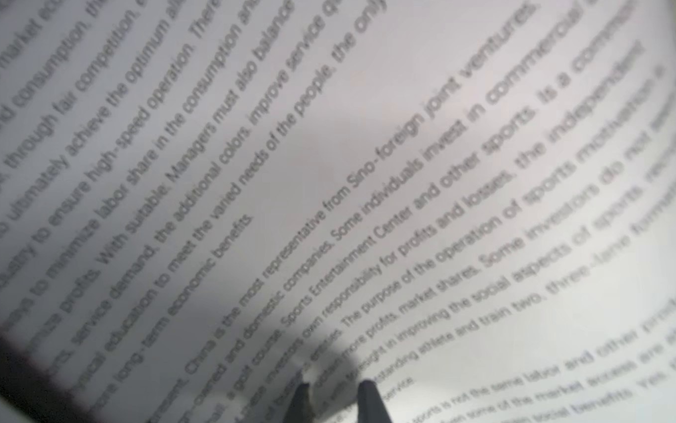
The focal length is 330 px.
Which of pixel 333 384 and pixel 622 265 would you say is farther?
pixel 333 384

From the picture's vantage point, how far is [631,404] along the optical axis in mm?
88

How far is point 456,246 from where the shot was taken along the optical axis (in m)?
0.08

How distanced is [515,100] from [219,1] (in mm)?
61

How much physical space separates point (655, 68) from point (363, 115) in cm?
5.6

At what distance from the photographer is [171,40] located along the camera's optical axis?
6.9cm

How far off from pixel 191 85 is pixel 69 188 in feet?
0.11

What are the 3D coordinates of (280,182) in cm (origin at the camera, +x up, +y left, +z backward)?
(0.6, 1.3, -7.8)

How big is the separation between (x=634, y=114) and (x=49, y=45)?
0.382 feet

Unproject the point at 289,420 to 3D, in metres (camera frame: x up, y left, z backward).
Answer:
(-0.045, 0.011, -0.077)

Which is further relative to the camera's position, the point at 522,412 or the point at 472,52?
the point at 522,412

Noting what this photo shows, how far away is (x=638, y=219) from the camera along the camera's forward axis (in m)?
0.07

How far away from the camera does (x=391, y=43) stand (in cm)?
6.4

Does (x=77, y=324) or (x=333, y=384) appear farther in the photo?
(x=333, y=384)

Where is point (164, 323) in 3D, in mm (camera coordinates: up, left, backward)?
(-26, 42, -82)

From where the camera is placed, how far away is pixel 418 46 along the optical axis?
0.06 m

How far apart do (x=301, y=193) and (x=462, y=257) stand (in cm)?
4.1

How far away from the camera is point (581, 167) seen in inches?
2.70

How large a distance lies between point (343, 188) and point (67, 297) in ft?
0.22

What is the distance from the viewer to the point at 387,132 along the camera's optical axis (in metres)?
0.07

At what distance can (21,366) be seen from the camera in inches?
2.83
